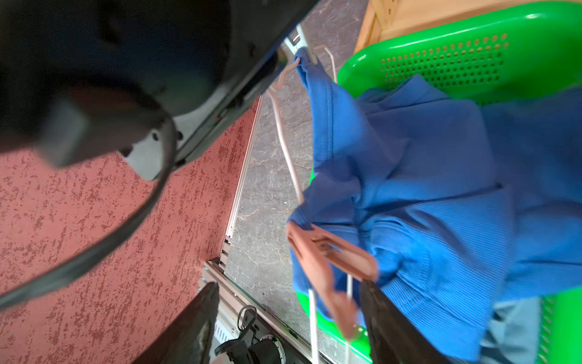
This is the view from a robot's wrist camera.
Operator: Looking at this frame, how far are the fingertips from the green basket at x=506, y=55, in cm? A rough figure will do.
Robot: 34 cm.
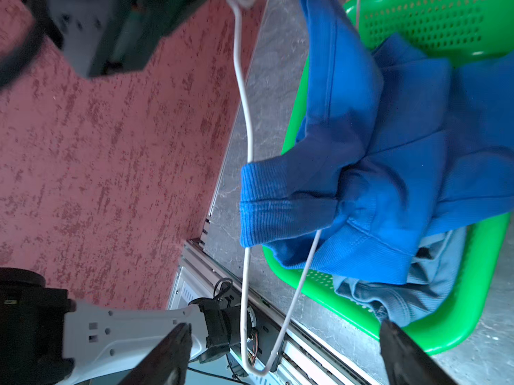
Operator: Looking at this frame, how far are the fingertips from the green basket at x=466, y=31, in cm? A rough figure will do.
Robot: 39 cm.
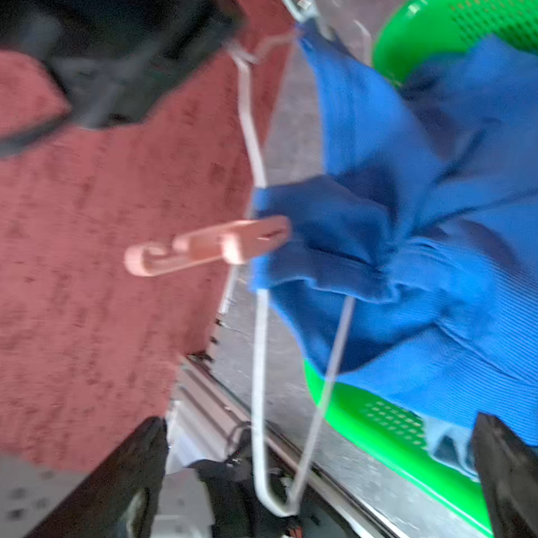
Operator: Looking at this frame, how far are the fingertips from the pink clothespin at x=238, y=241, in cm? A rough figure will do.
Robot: 9 cm.
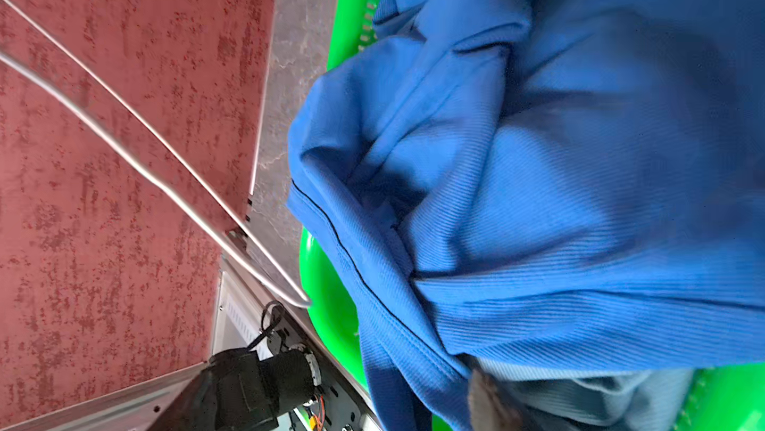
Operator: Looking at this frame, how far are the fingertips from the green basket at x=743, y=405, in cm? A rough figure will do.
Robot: 14 cm.
